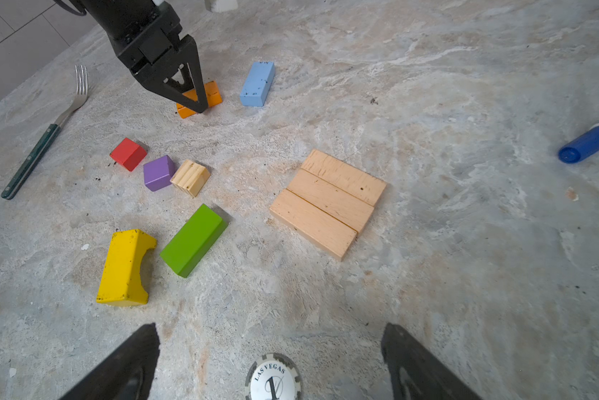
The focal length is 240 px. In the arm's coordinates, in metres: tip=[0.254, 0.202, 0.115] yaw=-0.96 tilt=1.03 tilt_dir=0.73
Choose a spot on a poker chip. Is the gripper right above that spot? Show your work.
Poker chip: pixel (274, 376)
Spot straight below the gripper: (292, 349)
Offset right in the picture ≈ -0.015 m
Offset up in the picture ≈ -0.015 m
Picture right, in the arm's axes = (cos(yaw), sin(yaw)) = (cos(-0.96), sin(-0.96)) = (0.574, -0.819)
Picture up, in the arm's axes = (-sin(yaw), cos(yaw)) = (0.819, 0.574)
Move = offset right × picture right + offset up × picture up = -0.015 × (0.574, -0.819) + (-0.015) × (0.819, 0.574) = (-0.021, 0.004) m
Goal = tip + move = (0.254, 0.202) + (-0.021, 0.004) = (0.233, 0.206) m
Length of the move = √((-0.021)² + 0.004²) = 0.021 m
Lined up (within 0.02 m)? 0.021 ≥ 0.02, so no
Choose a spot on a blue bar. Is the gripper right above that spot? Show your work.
Blue bar: pixel (256, 84)
Spot straight below the gripper: (292, 349)
Offset right in the picture ≈ -0.025 m
Offset up in the picture ≈ 0.266 m
Picture right, in the arm's axes = (cos(yaw), sin(yaw)) = (cos(-0.96), sin(-0.96)) = (0.574, -0.819)
Picture up, in the arm's axes = (-sin(yaw), cos(yaw)) = (0.819, 0.574)
Move = offset right × picture right + offset up × picture up = -0.025 × (0.574, -0.819) + 0.266 × (0.819, 0.574) = (0.204, 0.173) m
Goal = tip + move = (0.254, 0.202) + (0.204, 0.173) = (0.458, 0.375) m
Length of the move = √(0.204² + 0.173²) = 0.267 m
Lined up (within 0.02 m)? 0.267 ≥ 0.02, so no
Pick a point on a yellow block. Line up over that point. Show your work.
Yellow block: pixel (123, 267)
Spot straight below the gripper: (292, 349)
Offset right in the picture ≈ -0.140 m
Offset up in the picture ≈ 0.059 m
Picture right, in the arm's axes = (cos(yaw), sin(yaw)) = (cos(-0.96), sin(-0.96)) = (0.574, -0.819)
Picture up, in the arm's axes = (-sin(yaw), cos(yaw)) = (0.819, 0.574)
Move = offset right × picture right + offset up × picture up = -0.140 × (0.574, -0.819) + 0.059 × (0.819, 0.574) = (-0.032, 0.149) m
Goal = tip + move = (0.254, 0.202) + (-0.032, 0.149) = (0.222, 0.351) m
Length of the move = √((-0.032)² + 0.149²) = 0.152 m
Already lined up (within 0.02 m)? 0.152 ≥ 0.02, so no
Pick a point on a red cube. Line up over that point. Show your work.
Red cube: pixel (127, 153)
Spot straight below the gripper: (292, 349)
Offset right in the picture ≈ -0.186 m
Offset up in the picture ≈ 0.195 m
Picture right, in the arm's axes = (cos(yaw), sin(yaw)) = (cos(-0.96), sin(-0.96)) = (0.574, -0.819)
Picture up, in the arm's axes = (-sin(yaw), cos(yaw)) = (0.819, 0.574)
Move = offset right × picture right + offset up × picture up = -0.186 × (0.574, -0.819) + 0.195 × (0.819, 0.574) = (0.053, 0.264) m
Goal = tip + move = (0.254, 0.202) + (0.053, 0.264) = (0.307, 0.466) m
Length of the move = √(0.053² + 0.264²) = 0.269 m
Already lined up (within 0.02 m)? 0.269 ≥ 0.02, so no
